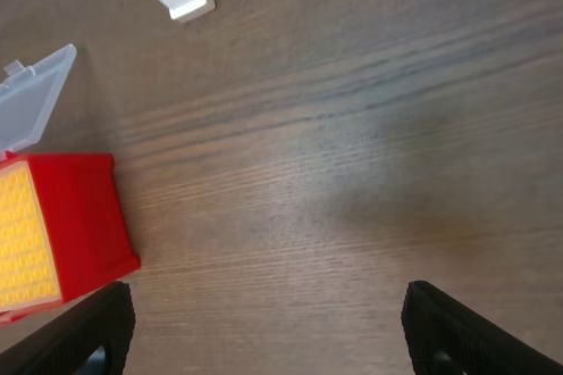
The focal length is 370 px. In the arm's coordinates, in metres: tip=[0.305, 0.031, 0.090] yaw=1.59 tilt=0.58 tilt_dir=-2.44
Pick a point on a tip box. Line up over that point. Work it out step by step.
Tip box: at (19, 239)
Where the gripper would land: (346, 221)
Error right in the picture ~ -0.174 m
Error up in the picture ~ -0.018 m
Picture right, in the arm's axes = (cos(yaw), sin(yaw)) = (cos(1.59), sin(1.59)) = (-0.019, 1.000)
Picture up, in the arm's axes = (-sin(yaw), cos(yaw)) = (-1.000, -0.019)
Move = error right * picture right + error up * picture up = -0.174 * (-0.019, 1.000) + (-0.018) * (-1.000, -0.019) = (0.021, -0.174) m
Goal = tip + move = (0.305, 0.031) + (0.021, -0.174) = (0.326, -0.143) m
Length of the move = sqrt(0.021**2 + (-0.174)**2) = 0.175 m
Lined up before moving (within 0.02 m)? 0.175 >= 0.02, so no
